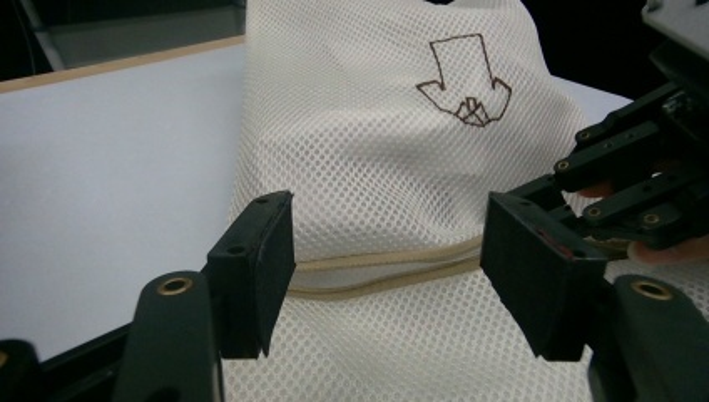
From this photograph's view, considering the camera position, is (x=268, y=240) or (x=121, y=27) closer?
(x=268, y=240)

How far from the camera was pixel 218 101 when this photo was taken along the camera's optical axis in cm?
35.2

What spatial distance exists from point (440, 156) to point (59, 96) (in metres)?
0.37

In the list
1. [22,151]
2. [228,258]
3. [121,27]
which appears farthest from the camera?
[121,27]

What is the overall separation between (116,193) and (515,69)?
0.910ft

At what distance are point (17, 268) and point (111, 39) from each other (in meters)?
1.56

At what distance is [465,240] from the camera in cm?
19.7

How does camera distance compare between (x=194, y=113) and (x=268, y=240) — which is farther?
(x=194, y=113)

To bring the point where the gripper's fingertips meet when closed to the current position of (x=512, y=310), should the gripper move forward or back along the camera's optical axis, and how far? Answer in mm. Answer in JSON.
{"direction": "back", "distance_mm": 26}

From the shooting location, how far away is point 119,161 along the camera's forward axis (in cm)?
27.4

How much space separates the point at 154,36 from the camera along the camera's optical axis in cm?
147.5

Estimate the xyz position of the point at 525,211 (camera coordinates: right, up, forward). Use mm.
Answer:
(41, -3, 88)

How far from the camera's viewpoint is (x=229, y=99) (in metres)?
0.36

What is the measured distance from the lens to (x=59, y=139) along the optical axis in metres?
0.29

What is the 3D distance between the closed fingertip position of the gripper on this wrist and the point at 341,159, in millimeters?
78

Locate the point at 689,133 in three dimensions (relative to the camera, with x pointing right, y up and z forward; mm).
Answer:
(152, 31, 164)

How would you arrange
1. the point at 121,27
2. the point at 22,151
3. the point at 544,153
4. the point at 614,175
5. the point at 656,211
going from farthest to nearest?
the point at 121,27, the point at 22,151, the point at 544,153, the point at 614,175, the point at 656,211

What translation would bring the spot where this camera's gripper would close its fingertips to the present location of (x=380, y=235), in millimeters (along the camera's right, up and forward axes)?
(3, -9, 62)

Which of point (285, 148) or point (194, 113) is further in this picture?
point (194, 113)

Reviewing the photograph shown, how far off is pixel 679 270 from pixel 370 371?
0.18 metres

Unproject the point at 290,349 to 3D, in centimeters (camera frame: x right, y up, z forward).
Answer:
(-3.0, -6.8, 16.6)

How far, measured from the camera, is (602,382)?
0.06 m

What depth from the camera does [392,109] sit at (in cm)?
19.8

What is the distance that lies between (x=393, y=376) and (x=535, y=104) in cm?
18.2

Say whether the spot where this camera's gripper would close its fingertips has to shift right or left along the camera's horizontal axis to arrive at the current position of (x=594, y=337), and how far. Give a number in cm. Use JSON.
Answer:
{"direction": "right", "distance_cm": 3.6}

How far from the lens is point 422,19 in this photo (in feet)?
0.77

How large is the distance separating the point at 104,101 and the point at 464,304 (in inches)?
14.27
